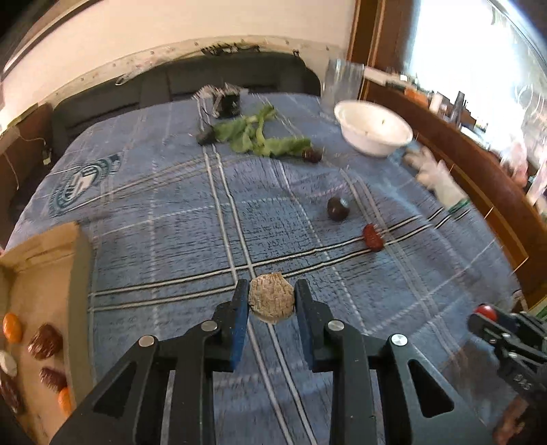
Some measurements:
[INFO] deeper of the dark red fruit near (312, 155) and the red oblong fruit near (373, 237): dark red fruit
[INFO] the spot at (234, 323) distance from lens (cm): 8
[INFO] estimated depth of the blue plaid cloth near (171, 240) (cm): 18
[INFO] the blue plaid cloth near (171, 240) distance from the red oblong fruit near (373, 237) (cm): 19
[INFO] larger camera distance the dark round fruit near (337, 209) or the spot at (407, 76): spot at (407, 76)
[INFO] depth to the spot at (133, 103) (cm): 84
[INFO] the spot at (355, 148) depth value (cm): 33
